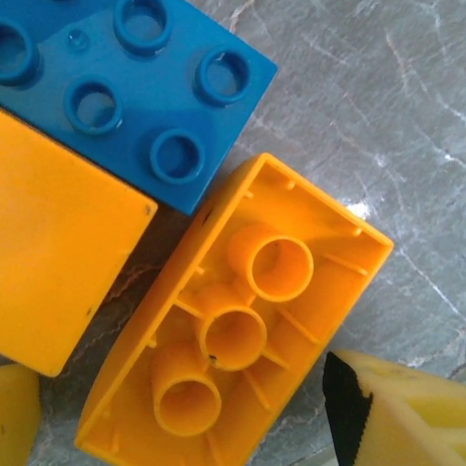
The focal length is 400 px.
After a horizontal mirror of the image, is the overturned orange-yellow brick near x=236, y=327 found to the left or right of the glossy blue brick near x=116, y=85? left
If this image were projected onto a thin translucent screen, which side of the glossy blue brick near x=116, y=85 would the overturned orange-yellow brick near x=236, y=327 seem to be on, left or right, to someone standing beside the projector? right
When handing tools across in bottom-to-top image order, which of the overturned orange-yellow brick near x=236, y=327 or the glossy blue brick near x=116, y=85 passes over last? the glossy blue brick
